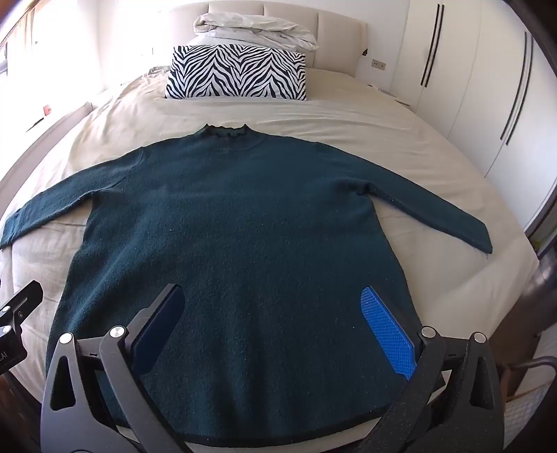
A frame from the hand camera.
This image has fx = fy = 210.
Q1. Tell me the distance from the camera to the spot at pixel x=125, y=334. Use a full sentence.
A1. The camera is separated from the spot at pixel x=125, y=334 by 6.7 centimetres.

Q2. Which is the closer of the two, the spot at pixel x=279, y=266 or the spot at pixel x=158, y=156? Use a full sentence.
A2. For the spot at pixel x=279, y=266 versus the spot at pixel x=158, y=156, closer to the camera is the spot at pixel x=279, y=266.

Q3. What's the z-distance of the spot at pixel x=110, y=172 from the camera? Use a full sentence.
A3. The estimated depth of the spot at pixel x=110, y=172 from the camera is 35.3 centimetres.

Q4. distance from camera to the spot at pixel x=110, y=207? Use a full sentence.
A4. The distance between the camera and the spot at pixel x=110, y=207 comes out to 27.7 centimetres.

